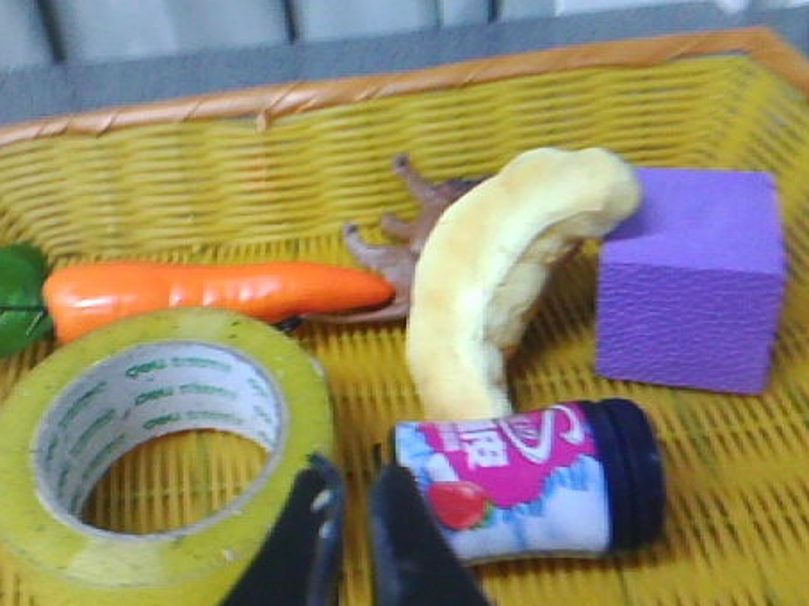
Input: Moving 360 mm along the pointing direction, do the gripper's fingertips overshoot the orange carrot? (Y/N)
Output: Y
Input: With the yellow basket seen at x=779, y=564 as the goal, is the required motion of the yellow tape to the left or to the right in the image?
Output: Right
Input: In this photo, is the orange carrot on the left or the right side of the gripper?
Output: Left
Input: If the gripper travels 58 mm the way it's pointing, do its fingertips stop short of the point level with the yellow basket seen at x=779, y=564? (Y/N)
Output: Y
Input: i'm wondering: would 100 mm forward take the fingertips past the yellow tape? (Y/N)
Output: N
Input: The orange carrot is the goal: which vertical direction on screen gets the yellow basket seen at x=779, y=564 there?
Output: Up
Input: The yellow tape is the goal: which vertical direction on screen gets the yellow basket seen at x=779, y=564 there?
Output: Up
